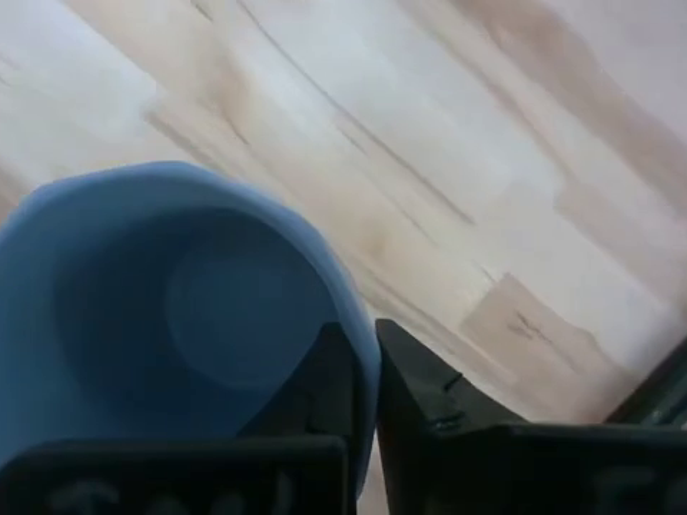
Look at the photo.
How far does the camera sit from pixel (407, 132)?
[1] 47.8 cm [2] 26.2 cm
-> 2
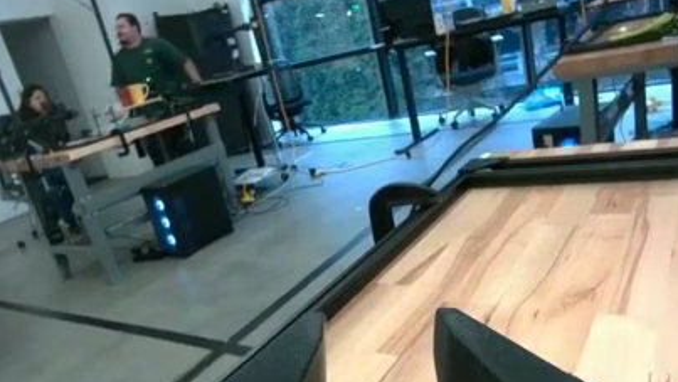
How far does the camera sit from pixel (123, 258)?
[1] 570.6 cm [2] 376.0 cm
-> 2
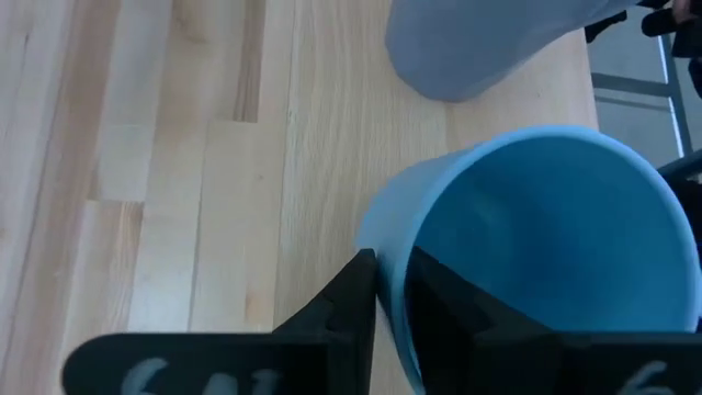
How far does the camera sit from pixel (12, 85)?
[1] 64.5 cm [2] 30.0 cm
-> 2
